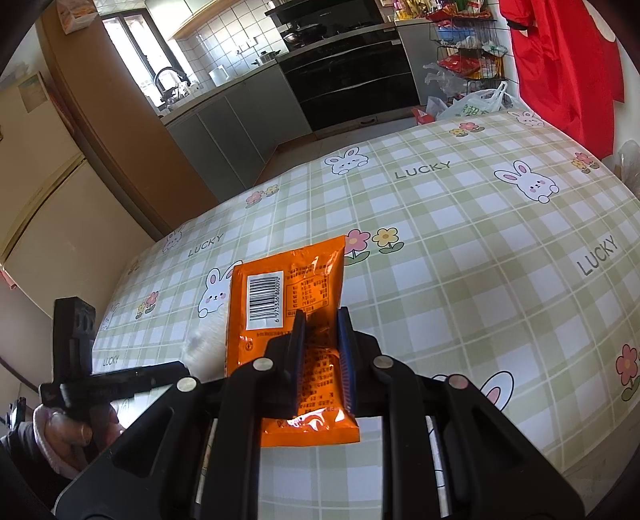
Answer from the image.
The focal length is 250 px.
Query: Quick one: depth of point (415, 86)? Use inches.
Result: approx. 55.6in
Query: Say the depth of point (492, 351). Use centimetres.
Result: approx. 15.2cm
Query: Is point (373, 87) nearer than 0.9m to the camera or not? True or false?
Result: false
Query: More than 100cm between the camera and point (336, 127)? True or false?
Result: true
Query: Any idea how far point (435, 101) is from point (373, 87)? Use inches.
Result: approx. 23.8in
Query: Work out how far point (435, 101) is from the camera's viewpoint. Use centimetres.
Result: approx. 108.8cm
